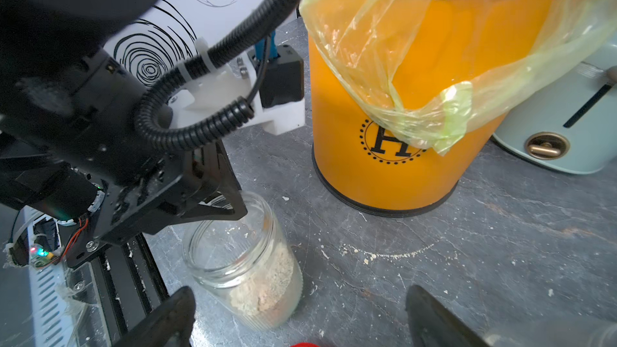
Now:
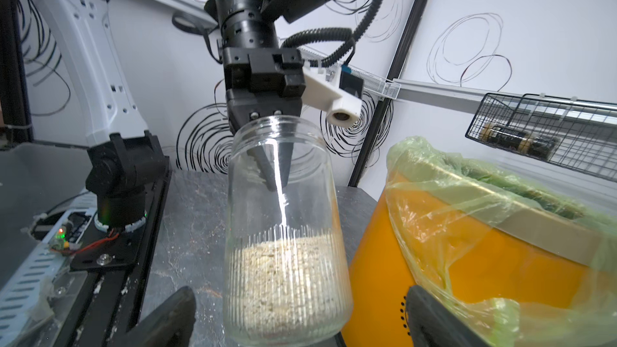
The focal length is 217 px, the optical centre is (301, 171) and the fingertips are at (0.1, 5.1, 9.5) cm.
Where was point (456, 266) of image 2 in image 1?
[400, 72]
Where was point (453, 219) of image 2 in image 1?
[382, 12]
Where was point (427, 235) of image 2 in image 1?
[358, 54]
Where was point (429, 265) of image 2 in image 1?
[373, 88]
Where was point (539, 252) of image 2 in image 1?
out of view
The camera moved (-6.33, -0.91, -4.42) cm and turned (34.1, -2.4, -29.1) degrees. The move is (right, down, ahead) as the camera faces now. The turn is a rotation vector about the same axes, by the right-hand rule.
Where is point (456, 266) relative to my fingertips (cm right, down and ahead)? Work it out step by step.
Same point in image 1: (400, 72)
Lens distortion: small
With the camera's turn undone = (400, 72) rotated by (-34.1, 2.4, 29.1) degrees = (413, 265)
Parallax in x = 413 − 456 = -43 px
Pixels from centre = 413 − 301 = 112 px
Depth = (focal length × move right − pixels from centre × move ahead) ÷ parallax = (217 × (-6.33) − 112 × (-4.42)) ÷ (-43) = (-1373.61 − (-495.04)) ÷ (-43) = -878.57 ÷ (-43) = 20.4 cm
Right of the camera ≈ 14.7 cm
Down from the camera ≈ 8.2 cm
Offset = (right, down, depth) − fingertips = (14.7, 8.2, 20.4) − (0.1, 5.1, 9.5) = (14.6, 3.1, 10.9) cm
Would closing now pinch that exact spot? no
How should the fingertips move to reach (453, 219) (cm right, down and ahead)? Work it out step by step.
Same point in image 1: (382, 12)
Lens distortion: small
With the camera's turn undone = (382, 12) rotated by (-34.1, 2.4, 29.1) degrees = (408, 207)
Parallax in x = 408 − 453 = -45 px
Pixels from centre = 408 − 301 = 107 px
Depth = (focal length × move right − pixels from centre × move ahead) ÷ parallax = (217 × (-6.33) − 107 × (-4.42)) ÷ (-45) = (-1373.61 − (-472.94)) ÷ (-45) = -900.67 ÷ (-45) = 20.0 cm
Right of the camera ≈ 14.1 cm
Down from the camera ≈ 4.1 cm
Offset = (right, down, depth) − fingertips = (14.1, 4.1, 20.0) − (0.1, 5.1, 9.5) = (14.0, -1.0, 10.5) cm
Would closing now pinch that exact spot? no
